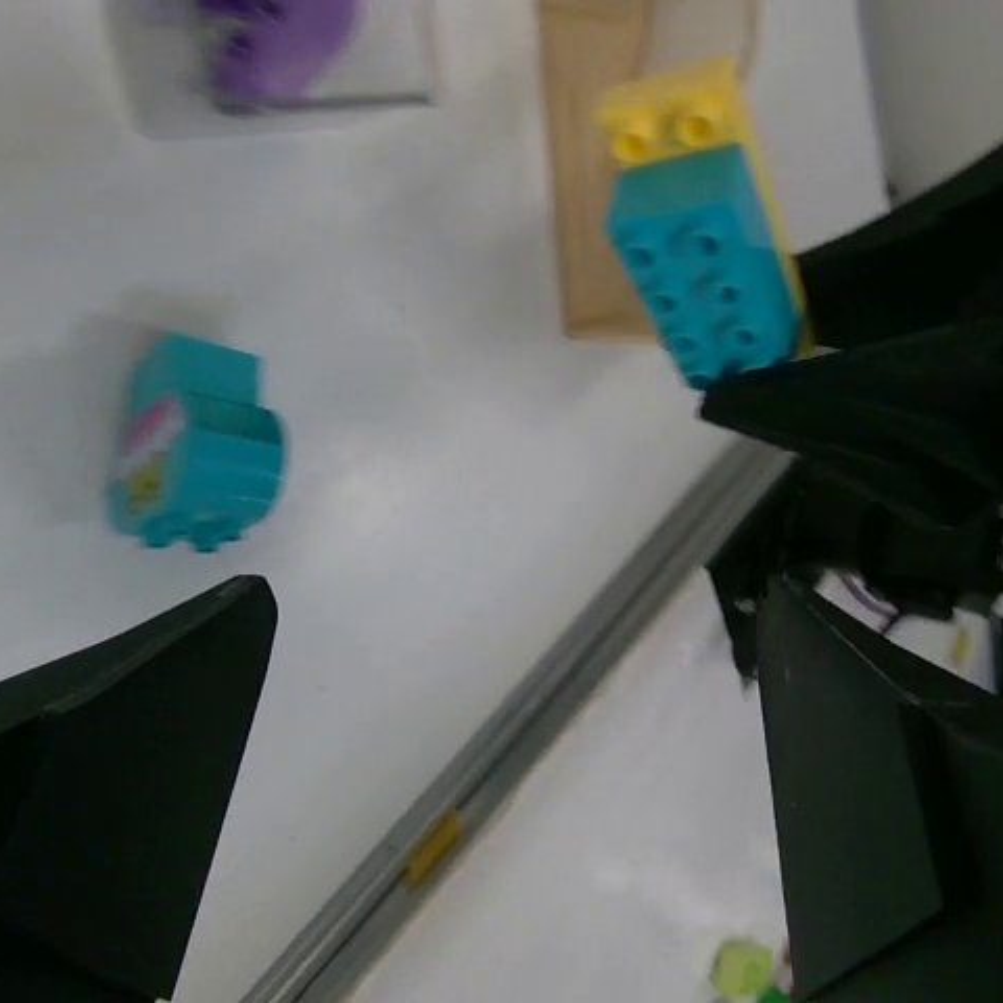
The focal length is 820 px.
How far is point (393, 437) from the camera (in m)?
0.347
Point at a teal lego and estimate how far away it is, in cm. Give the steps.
Location: (686, 224)
Opposite edges: (639, 288), (773, 242)
Span in pixels = sqrt((773 - 639)^2 + (288 - 242)^2) = 142 px
Physical span: about 3.4 cm
Depth = focal length * physical span / span in pixels = 820 * 3.4 / 142 = 19.6 cm
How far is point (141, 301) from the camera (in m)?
0.270
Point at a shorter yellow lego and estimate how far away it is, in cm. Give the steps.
Location: (678, 113)
Opposite edges: (604, 128), (741, 98)
Span in pixels = sqrt((741 - 604)^2 + (128 - 98)^2) = 140 px
Physical span: about 3.1 cm
Depth = focal length * physical span / span in pixels = 820 * 3.1 / 140 = 18.2 cm
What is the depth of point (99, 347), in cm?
26.4
